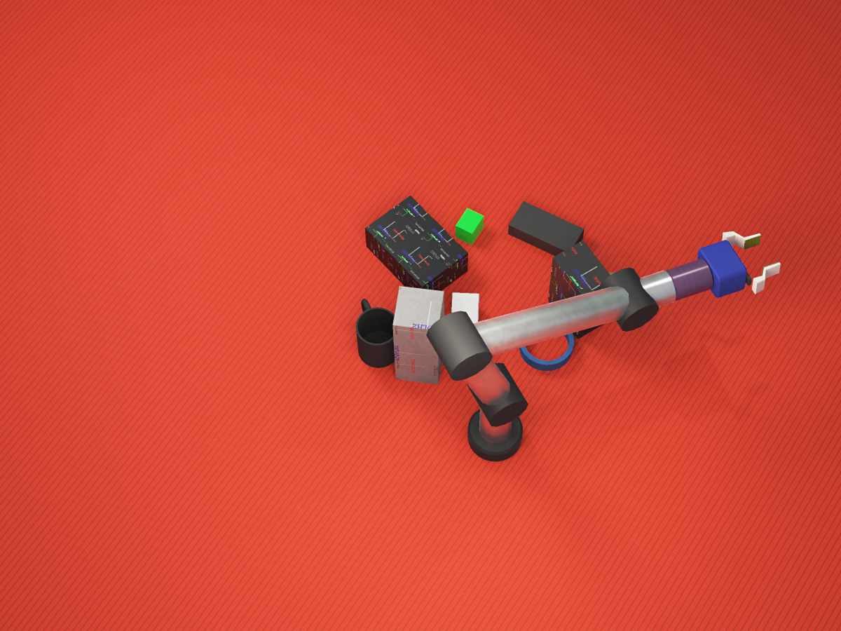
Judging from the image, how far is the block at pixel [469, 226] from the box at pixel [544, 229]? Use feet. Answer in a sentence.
A string stretched from the block at pixel [469, 226] to the box at pixel [544, 229] would measure 0.4 ft.
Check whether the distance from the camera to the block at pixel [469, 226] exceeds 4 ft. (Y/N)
Y
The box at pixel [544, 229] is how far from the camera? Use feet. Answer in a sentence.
Measured from the camera, the box at pixel [544, 229] is 9.9 ft away.
